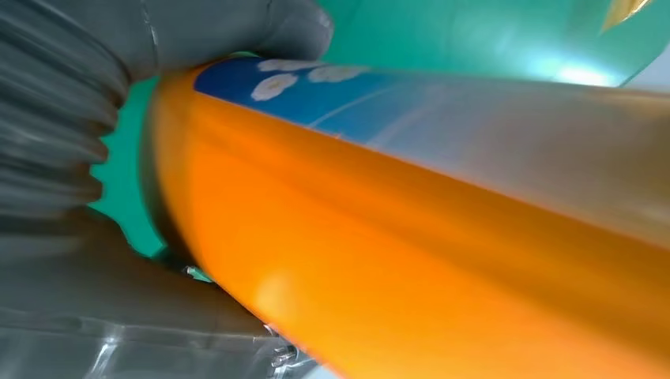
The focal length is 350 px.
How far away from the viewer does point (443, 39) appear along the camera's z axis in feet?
1.14

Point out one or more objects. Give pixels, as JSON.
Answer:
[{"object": "bottle", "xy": [412, 238]}]
